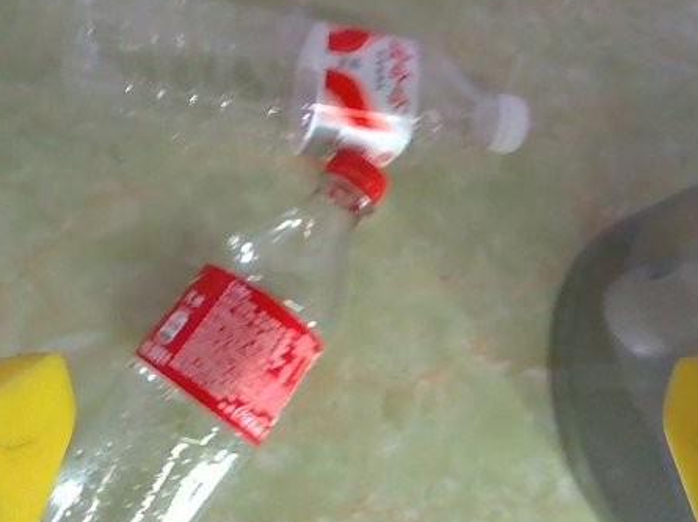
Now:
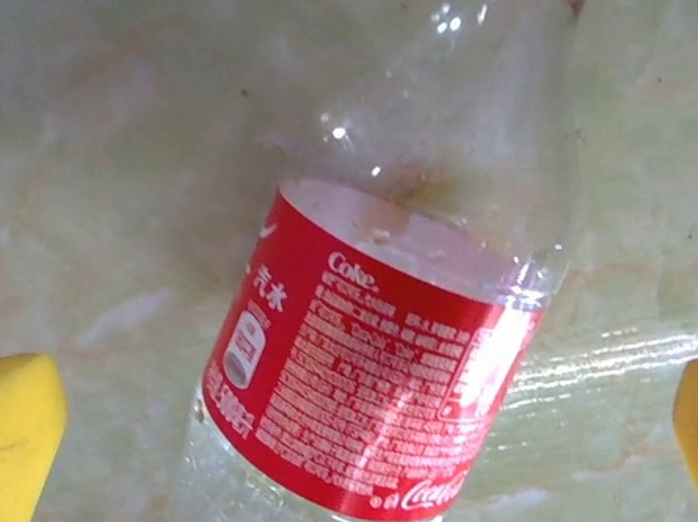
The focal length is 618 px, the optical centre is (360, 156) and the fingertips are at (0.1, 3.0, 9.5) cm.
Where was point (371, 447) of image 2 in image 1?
[227, 374]
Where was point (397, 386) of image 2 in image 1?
[248, 344]
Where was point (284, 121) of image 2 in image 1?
[201, 251]
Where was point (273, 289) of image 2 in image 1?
[197, 297]
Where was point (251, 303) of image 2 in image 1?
[181, 307]
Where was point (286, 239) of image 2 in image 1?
[209, 277]
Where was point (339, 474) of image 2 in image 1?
[208, 384]
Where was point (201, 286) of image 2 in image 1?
[122, 335]
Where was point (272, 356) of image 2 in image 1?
[189, 326]
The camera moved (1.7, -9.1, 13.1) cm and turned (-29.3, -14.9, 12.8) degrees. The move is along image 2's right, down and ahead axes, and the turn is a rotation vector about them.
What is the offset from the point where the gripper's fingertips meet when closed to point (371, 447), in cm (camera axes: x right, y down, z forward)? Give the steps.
In image 1: (227, 374)
Lens distortion: small
Corrected for the turn = (227, 374) rotated by (29.3, 14.9, -12.8) degrees = (408, 53)
Disparity in y = 53 - 447 = -394 px
Pixels from centre = 53 - 156 = -103 px
Depth = (focal length × move down - pixels from centre × move ahead) / disparity = (618 × (-9.1) - (-103) × 13.1) / (-394) = (-5623.8 - (-1349.3)) / (-394) = -4274.5 / (-394) = 10.8 cm
Right of the camera = (x - centre x) × depth / focal length = (371 - 360) × 10.8 / 618 = 0.2 cm
Down from the camera = (y - centre y) × depth / focal length = (447 - 156) × 10.8 / 618 = 5.1 cm
From the fingertips = (right, down, depth) - fingertips = (0.2, 5.1, 10.8) - (0.1, 3.0, 9.5) = (0.1, 2.1, 1.3) cm
Would the fingertips close on that exact spot? no
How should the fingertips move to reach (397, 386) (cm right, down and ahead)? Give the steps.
In image 1: (248, 344)
Lens distortion: small
Corrected for the turn = (248, 344) rotated by (29.3, 14.9, -12.8) degrees = (420, 22)
Disparity in y = 22 - 386 = -364 px
Pixels from centre = 22 - 156 = -134 px
Depth = (focal length × move down - pixels from centre × move ahead) / disparity = (618 × (-9.1) - (-134) × 13.1) / (-364) = (-5623.8 - (-1755.4)) / (-364) = -3868.4 / (-364) = 10.6 cm
Right of the camera = (x - centre x) × depth / focal length = (397 - 360) × 10.6 / 618 = 0.6 cm
Down from the camera = (y - centre y) × depth / focal length = (386 - 156) × 10.6 / 618 = 3.9 cm
From the fingertips = (right, down, depth) - fingertips = (0.6, 3.9, 10.6) - (0.1, 3.0, 9.5) = (0.5, 0.9, 1.1) cm
Would the fingertips close on that exact spot? maybe
